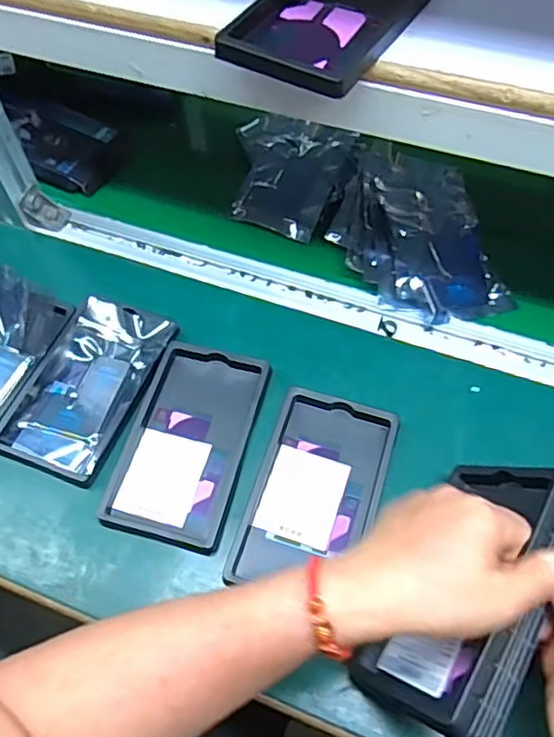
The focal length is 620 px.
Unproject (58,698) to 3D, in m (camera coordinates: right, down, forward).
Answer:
(-0.111, 0.167, 0.320)

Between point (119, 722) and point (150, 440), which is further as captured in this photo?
point (150, 440)

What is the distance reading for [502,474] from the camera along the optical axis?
418mm

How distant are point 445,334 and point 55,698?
405 mm

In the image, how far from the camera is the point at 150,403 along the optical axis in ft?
1.690

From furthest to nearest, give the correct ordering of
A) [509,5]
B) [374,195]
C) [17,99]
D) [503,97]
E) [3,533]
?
[17,99]
[374,195]
[3,533]
[509,5]
[503,97]

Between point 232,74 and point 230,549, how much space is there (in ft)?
1.127

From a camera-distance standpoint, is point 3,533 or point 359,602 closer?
point 359,602

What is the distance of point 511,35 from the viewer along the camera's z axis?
42.2cm

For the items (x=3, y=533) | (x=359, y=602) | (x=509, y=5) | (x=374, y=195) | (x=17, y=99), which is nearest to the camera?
(x=359, y=602)

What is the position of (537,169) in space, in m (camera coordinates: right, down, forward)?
(0.173, -0.132, 0.406)

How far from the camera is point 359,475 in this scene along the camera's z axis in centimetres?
48.3

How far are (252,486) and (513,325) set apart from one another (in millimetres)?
280

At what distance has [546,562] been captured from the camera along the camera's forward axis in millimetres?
329

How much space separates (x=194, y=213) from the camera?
63.6 cm

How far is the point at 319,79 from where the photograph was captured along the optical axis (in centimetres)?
36.3

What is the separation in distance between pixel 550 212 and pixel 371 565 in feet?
1.502

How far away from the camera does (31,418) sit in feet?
1.679

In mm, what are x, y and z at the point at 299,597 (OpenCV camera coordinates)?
(11, 116, 321)

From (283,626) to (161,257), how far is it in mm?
400

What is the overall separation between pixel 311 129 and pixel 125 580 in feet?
1.612

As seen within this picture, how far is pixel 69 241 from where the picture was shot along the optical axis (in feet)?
2.063

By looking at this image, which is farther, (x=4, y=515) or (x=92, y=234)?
(x=92, y=234)
